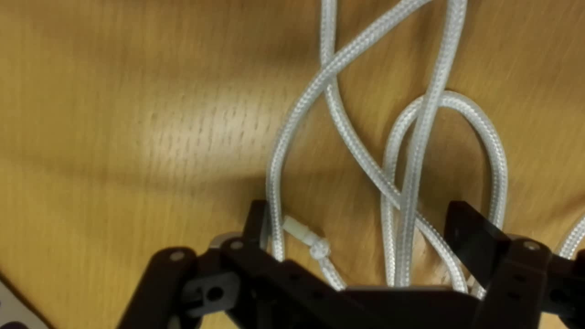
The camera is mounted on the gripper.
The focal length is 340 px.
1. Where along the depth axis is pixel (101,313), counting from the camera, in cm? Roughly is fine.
Around 19 centimetres.
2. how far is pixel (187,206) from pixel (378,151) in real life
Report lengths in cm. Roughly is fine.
That's roughly 10 centimetres.
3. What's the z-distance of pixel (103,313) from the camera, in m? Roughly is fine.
Estimated at 0.19 metres.
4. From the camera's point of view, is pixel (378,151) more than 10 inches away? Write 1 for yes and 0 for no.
0
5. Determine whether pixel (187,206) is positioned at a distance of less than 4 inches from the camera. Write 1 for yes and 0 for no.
0
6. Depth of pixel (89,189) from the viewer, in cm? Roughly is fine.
I'd estimate 17 centimetres.
